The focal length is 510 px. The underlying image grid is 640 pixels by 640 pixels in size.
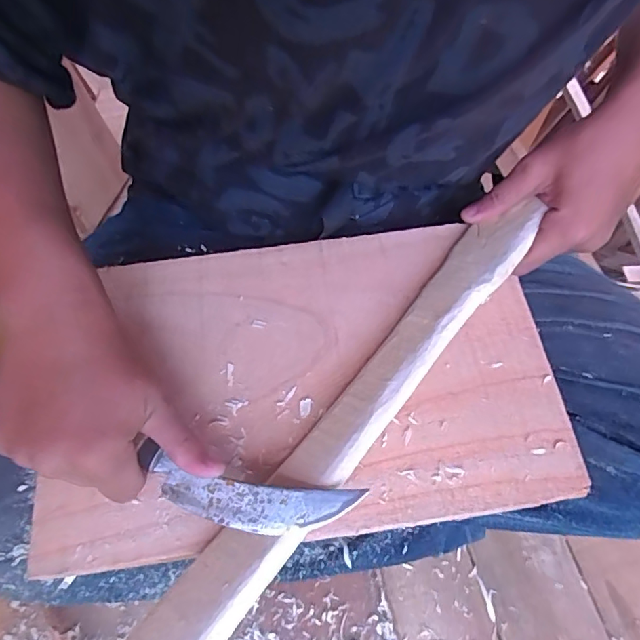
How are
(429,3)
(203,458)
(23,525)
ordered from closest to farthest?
1. (429,3)
2. (203,458)
3. (23,525)

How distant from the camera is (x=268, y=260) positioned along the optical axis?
14.99 inches

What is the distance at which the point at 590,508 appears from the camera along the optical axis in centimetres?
32.9

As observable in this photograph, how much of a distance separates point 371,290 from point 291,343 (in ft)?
0.226

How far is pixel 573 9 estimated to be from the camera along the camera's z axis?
0.774 feet

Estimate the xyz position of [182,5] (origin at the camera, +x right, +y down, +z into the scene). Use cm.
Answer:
(-6.1, -14.0, 22.7)

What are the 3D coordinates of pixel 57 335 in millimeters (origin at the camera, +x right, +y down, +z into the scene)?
(-139, 8, 270)

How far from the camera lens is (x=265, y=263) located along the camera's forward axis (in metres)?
0.379

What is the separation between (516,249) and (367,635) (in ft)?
1.163

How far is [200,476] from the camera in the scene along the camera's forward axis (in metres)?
0.272

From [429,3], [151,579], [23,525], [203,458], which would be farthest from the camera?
[151,579]

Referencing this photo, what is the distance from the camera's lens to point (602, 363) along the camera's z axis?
0.340m

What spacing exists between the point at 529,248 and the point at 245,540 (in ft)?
0.843

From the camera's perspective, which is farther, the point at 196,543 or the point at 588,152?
the point at 588,152

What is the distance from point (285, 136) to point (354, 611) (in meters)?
0.406

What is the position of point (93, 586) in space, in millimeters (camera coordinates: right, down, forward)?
(-154, 181, 345)

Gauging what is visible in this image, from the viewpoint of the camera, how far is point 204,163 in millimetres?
371

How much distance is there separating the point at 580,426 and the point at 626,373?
0.155 feet

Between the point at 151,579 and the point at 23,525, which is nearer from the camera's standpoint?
the point at 23,525

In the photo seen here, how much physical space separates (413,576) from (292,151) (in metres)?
0.387

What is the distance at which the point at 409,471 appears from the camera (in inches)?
11.95

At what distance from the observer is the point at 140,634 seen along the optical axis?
0.258 meters
